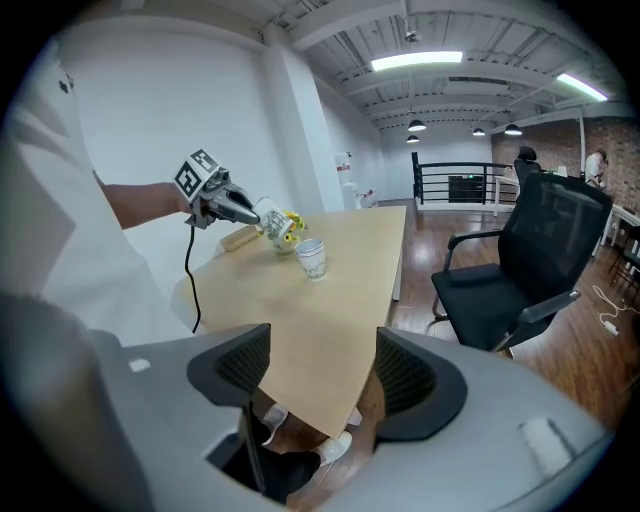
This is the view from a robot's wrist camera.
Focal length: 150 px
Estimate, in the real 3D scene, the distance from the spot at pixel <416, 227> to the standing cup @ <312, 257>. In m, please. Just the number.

2.48

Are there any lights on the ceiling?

Yes, there are lights on the ceiling.

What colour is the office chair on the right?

The office chair is black.

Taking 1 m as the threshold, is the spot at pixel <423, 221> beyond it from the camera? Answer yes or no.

yes

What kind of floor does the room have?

The room has a brown wood-look floor.

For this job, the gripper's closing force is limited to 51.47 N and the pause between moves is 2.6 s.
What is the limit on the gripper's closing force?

51.47 N

